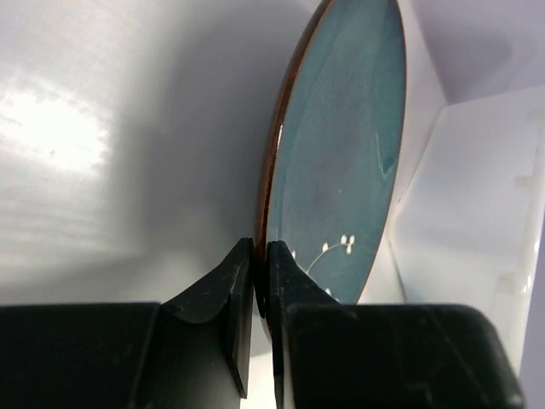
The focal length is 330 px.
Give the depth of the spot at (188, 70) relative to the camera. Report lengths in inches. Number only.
5.6
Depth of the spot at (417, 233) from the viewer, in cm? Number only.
32.0
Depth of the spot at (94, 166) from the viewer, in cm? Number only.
11.5
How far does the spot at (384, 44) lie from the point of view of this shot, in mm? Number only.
208
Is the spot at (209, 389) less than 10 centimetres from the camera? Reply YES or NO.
YES
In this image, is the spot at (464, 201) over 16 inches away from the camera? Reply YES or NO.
NO
